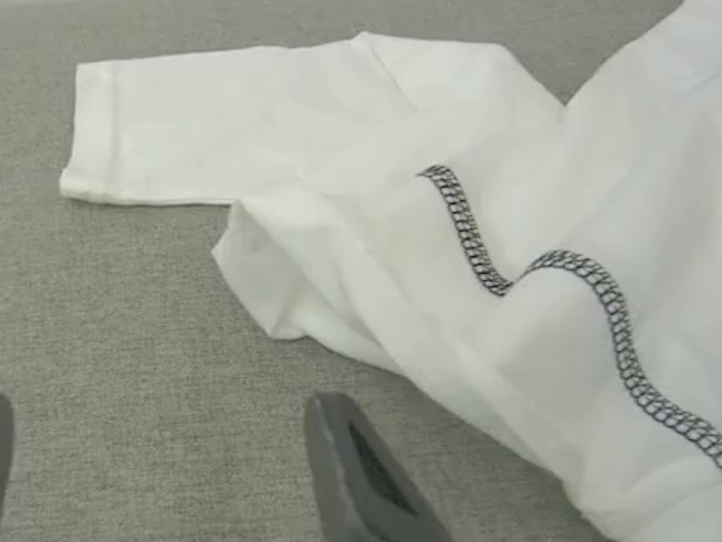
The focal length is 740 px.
The spot at 162,11 appears at a camera distance of 0.367 m.
The distance from the camera to the spot at 100,400 is 0.206 m.
The spot at 170,80 sits 0.315 m from the camera.
In this image, the spot at 424,273 is behind the spot at 130,526 by roughly 0.030 m.
The camera is separated from the spot at 542,196 by 0.243 m.
